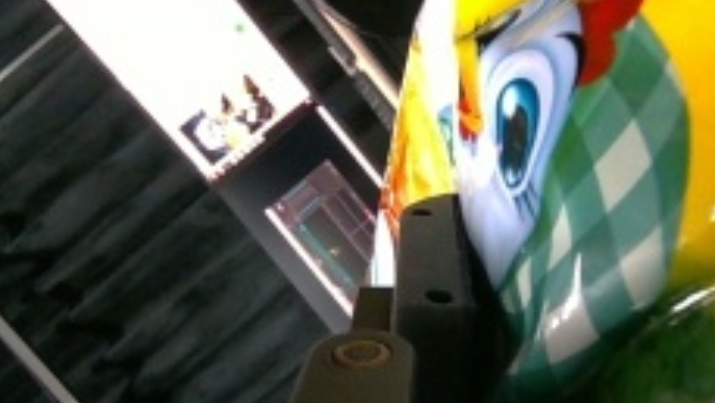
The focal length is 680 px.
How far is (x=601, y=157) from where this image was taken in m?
0.07

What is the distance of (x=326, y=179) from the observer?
2092mm

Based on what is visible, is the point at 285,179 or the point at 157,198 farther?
the point at 157,198

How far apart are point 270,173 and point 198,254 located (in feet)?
2.29

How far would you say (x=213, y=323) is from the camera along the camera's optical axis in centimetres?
263.0

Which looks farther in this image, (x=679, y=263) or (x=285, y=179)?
(x=285, y=179)

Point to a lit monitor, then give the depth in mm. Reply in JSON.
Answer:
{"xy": [170, 29], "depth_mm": 2196}

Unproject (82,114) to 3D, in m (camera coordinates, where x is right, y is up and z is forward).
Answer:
(-1.041, 0.328, 2.798)

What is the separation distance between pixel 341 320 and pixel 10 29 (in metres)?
1.83

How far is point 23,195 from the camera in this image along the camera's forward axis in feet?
9.15

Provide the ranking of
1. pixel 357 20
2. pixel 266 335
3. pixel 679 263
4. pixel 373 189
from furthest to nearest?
1. pixel 266 335
2. pixel 373 189
3. pixel 357 20
4. pixel 679 263

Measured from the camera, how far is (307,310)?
2582 millimetres

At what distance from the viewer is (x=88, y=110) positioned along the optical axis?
2.79 metres

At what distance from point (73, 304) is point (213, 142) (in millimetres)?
1016

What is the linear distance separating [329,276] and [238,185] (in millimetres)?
394

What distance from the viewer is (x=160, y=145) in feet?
8.99

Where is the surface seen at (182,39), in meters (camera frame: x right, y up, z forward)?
(-0.520, 0.487, 2.191)

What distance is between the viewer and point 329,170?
2.10 metres
